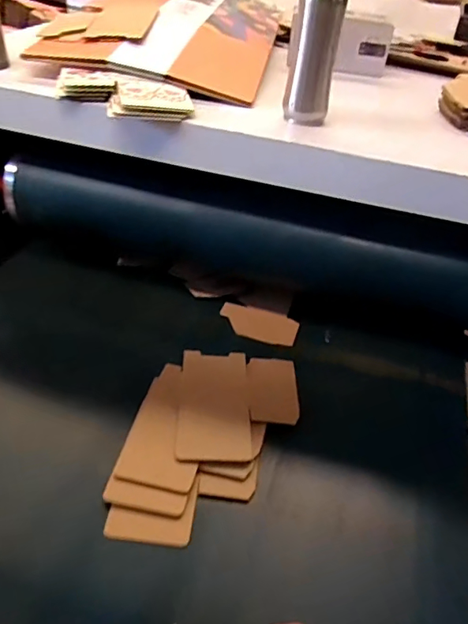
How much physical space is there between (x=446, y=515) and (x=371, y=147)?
2.017 feet

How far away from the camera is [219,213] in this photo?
0.99m

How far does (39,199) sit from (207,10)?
24.96 inches

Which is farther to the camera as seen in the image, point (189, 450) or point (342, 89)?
point (342, 89)

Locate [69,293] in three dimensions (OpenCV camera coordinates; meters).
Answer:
(-0.354, -0.035, 1.076)

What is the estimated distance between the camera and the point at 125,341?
0.96 meters

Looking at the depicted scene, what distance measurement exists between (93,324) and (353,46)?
2.794 feet

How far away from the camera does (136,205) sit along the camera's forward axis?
104.2 centimetres

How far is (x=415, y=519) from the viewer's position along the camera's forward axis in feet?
2.24

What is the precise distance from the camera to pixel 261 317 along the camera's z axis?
40.58 inches

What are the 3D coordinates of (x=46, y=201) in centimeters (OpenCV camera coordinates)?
(-38.4, -22.1, 103.9)

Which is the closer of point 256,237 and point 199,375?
point 199,375

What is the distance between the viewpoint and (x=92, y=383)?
0.85 metres

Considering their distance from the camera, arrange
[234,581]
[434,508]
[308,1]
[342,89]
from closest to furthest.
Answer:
[234,581], [434,508], [308,1], [342,89]

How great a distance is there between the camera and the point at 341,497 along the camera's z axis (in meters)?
0.71

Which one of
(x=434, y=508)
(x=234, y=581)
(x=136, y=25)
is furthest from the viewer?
(x=136, y=25)

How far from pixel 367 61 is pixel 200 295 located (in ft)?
2.18

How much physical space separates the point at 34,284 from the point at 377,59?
914 mm

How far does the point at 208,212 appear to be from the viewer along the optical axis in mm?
1004

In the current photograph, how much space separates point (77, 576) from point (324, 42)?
0.85 m

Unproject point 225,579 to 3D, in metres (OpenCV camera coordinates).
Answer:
(-0.011, 0.340, 0.597)

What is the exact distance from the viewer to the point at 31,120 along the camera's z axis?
0.90 m

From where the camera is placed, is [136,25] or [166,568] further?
[136,25]
